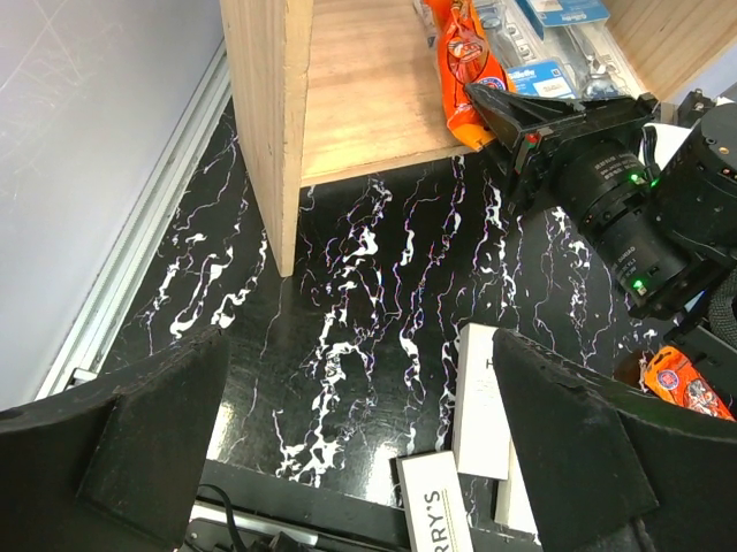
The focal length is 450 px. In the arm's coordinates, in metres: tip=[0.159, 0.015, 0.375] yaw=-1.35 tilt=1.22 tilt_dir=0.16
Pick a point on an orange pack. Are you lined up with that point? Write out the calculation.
Orange pack: at (466, 62)
Going straight down, the gripper lands at: (308, 412)
Gap right in the picture: about 0.096 m
Gap up in the picture: about 0.250 m
Picture right, in the arm's axes = (cos(yaw), sin(yaw)) = (cos(-1.35), sin(-1.35)) = (0.219, -0.976)
Picture up, in the arm's axes = (-sin(yaw), cos(yaw)) = (0.976, 0.219)
Move = gap right * picture right + gap up * picture up = 0.096 * (0.219, -0.976) + 0.250 * (0.976, 0.219) = (0.265, -0.039) m
Goal = tip + move = (0.159, 0.015) + (0.265, -0.039) = (0.424, -0.024) m
Length of the move = sqrt(0.265^2 + (-0.039)^2) = 0.268 m
Lined up (within 0.02 m)? 0.268 >= 0.02, so no
